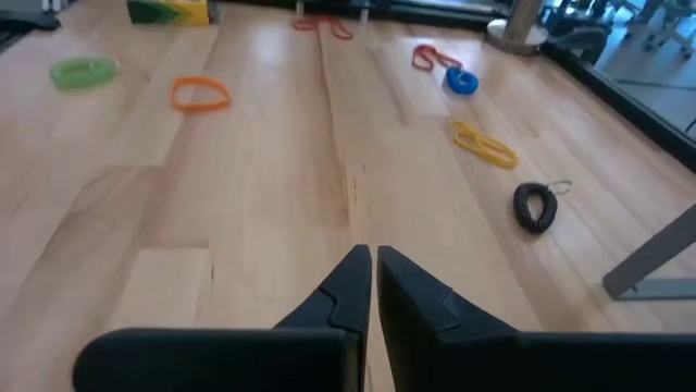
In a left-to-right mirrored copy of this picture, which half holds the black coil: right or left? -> left
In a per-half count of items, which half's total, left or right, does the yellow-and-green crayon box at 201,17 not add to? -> right
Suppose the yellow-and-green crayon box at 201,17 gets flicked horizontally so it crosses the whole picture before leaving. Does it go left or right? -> right
